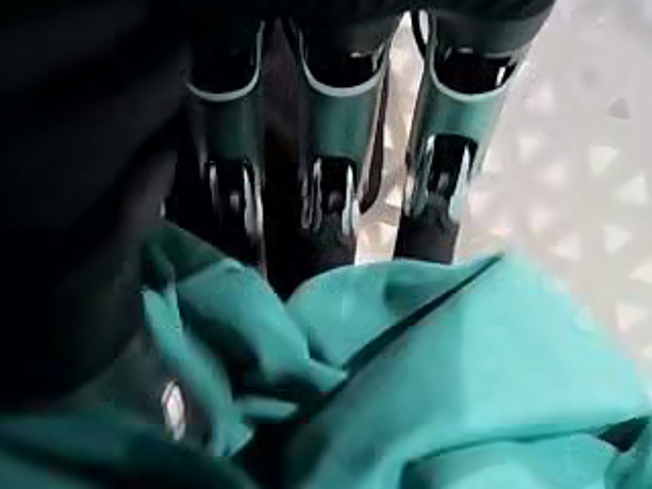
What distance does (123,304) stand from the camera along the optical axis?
79 millimetres

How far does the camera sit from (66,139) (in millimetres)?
58

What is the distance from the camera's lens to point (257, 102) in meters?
0.118

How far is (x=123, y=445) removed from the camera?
0.073 m

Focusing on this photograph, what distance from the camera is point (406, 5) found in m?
0.089

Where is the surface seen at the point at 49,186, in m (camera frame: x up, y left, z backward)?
(0.005, 0.026, -0.059)

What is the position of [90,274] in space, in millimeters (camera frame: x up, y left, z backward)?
(-3, 26, -69)

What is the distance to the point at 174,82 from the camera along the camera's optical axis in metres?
0.067

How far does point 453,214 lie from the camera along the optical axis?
0.120 m

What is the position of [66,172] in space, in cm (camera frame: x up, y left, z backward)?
(0.7, 2.4, -6.0)

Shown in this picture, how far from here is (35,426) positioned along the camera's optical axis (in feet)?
0.242

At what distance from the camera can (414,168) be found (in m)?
0.120

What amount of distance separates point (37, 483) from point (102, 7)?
5.0 centimetres

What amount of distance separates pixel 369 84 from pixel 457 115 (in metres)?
0.017
